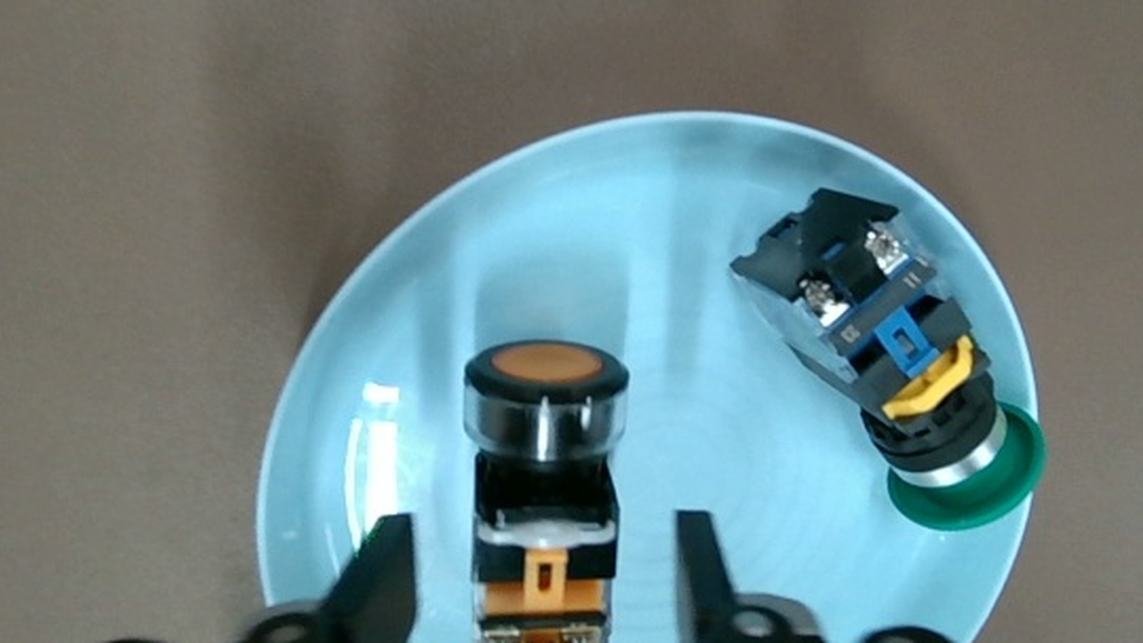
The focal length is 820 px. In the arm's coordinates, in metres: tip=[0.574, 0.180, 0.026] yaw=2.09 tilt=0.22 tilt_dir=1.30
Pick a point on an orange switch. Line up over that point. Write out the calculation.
Orange switch: pixel (545, 458)
Going straight down, the gripper lands at: (545, 554)
Gap right in the image: about 0.001 m
Gap up in the image: about 0.020 m
Image right, in the arm's axes = (cos(yaw), sin(yaw)) = (cos(2.09), sin(2.09)) = (-0.496, 0.868)
Image up, in the arm's axes = (-sin(yaw), cos(yaw)) = (-0.868, -0.496)
Move = gap right * image right + gap up * image up = 0.001 * (-0.496, 0.868) + 0.020 * (-0.868, -0.496) = (-0.018, -0.009) m
Goal = tip + move = (0.574, 0.180) + (-0.018, -0.009) = (0.556, 0.171) m
Distance to move = sqrt((-0.018)^2 + (-0.009)^2) = 0.02012 m
Lined up before moving (within 0.02 m)? 0.02012 >= 0.02, so no
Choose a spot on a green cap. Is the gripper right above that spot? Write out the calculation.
Green cap: pixel (973, 490)
Going straight down, the gripper lands at: (545, 554)
Gap right in the image: about 0.099 m
Gap up in the image: about 0.000 m
Image right, in the arm's axes = (cos(yaw), sin(yaw)) = (cos(2.09), sin(2.09)) = (-0.496, 0.868)
Image up, in the arm's axes = (-sin(yaw), cos(yaw)) = (-0.868, -0.496)
Move = gap right * image right + gap up * image up = 0.099 * (-0.496, 0.868) + 0.000 * (-0.868, -0.496) = (-0.049, 0.086) m
Goal = tip + move = (0.574, 0.180) + (-0.049, 0.086) = (0.525, 0.266) m
Distance to move = sqrt((-0.049)^2 + 0.086^2) = 0.099 m
Lined up (within 0.02 m)? 0.099 >= 0.02, so no
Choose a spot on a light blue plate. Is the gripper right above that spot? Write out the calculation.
Light blue plate: pixel (654, 216)
Going straight down, the gripper lands at: (545, 554)
Gap right in the image: about 0.031 m
Gap up in the image: about 0.061 m
Image right, in the arm's axes = (cos(yaw), sin(yaw)) = (cos(2.09), sin(2.09)) = (-0.496, 0.868)
Image up, in the arm's axes = (-sin(yaw), cos(yaw)) = (-0.868, -0.496)
Move = gap right * image right + gap up * image up = 0.031 * (-0.496, 0.868) + 0.061 * (-0.868, -0.496) = (-0.068, -0.003) m
Goal = tip + move = (0.574, 0.180) + (-0.068, -0.003) = (0.506, 0.177) m
Distance to move = sqrt((-0.068)^2 + (-0.003)^2) = 0.068 m
Lined up (within 0.02 m)? 0.068 >= 0.02, so no
